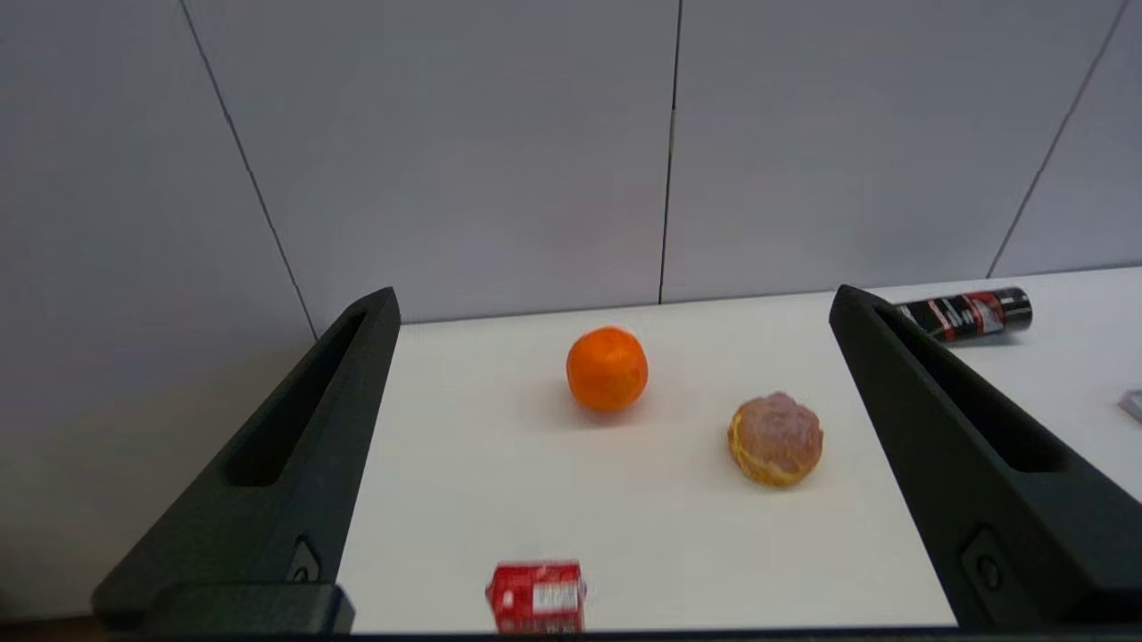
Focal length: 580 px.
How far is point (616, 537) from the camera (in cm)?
44.6
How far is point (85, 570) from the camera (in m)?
0.922
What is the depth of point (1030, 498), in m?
0.070
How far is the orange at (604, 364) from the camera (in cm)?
52.3
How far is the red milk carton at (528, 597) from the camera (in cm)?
32.9
